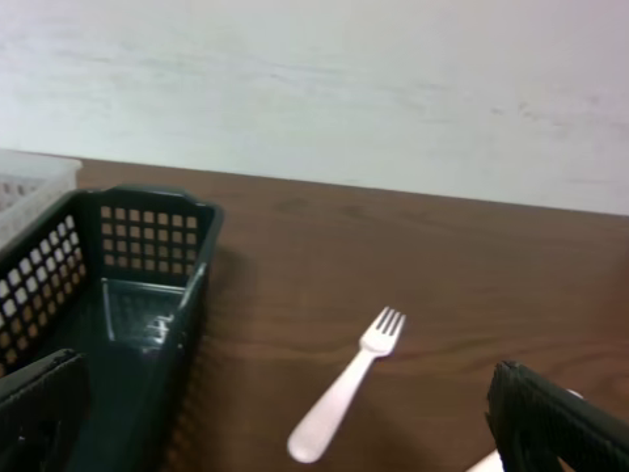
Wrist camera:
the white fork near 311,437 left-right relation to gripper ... right
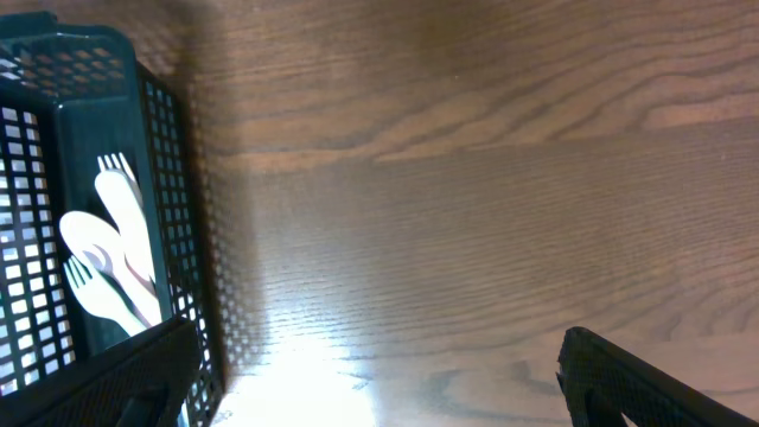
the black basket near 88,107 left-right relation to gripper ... left
